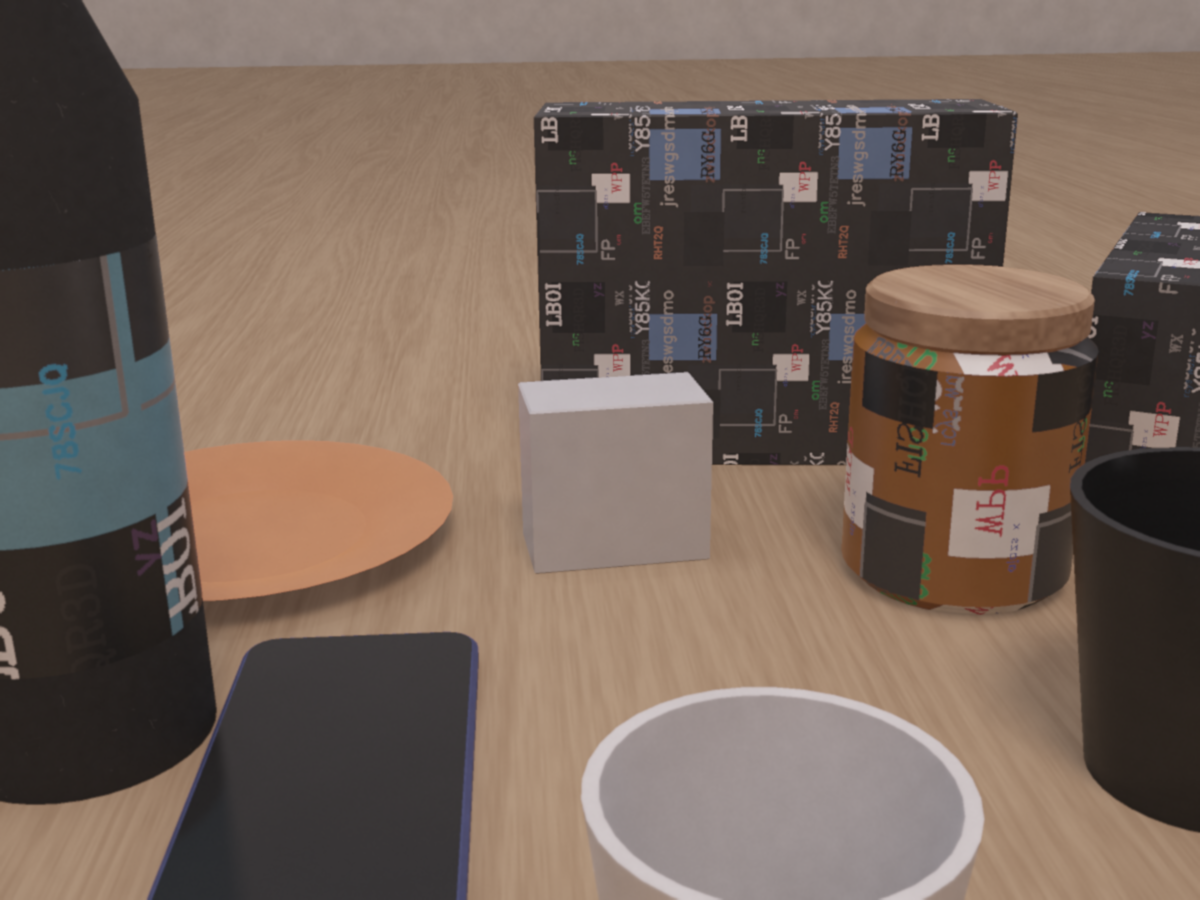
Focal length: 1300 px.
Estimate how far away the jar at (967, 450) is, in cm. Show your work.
Real span ≈ 12.7 cm
Endpoints: (955, 613), (982, 266)
Span in pixels = √((982 - 955)² + (613 - 266)²) = 348 px
Distance = focal length × real span / span in pixels = 1300 × 12.7 / 348 = 47.4 cm
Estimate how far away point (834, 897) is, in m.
0.261
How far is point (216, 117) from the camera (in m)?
2.190
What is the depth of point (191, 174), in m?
1.543
